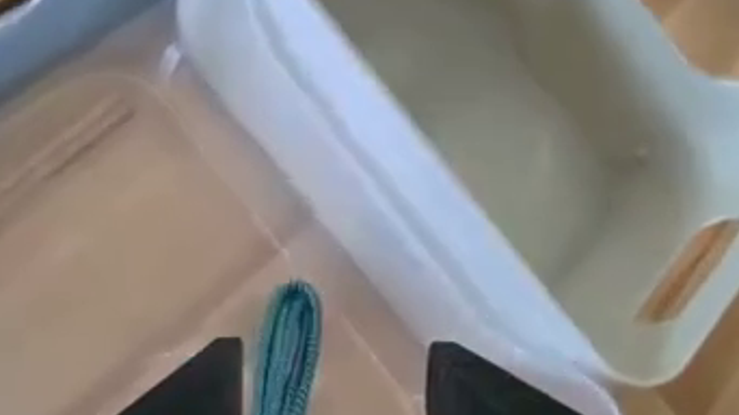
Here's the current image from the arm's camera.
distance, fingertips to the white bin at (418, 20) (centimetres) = 21.6
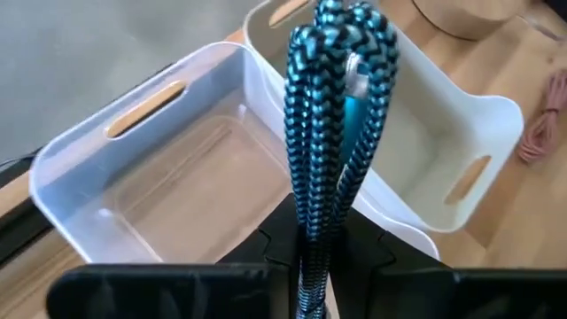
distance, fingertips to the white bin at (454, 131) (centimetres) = 22.5
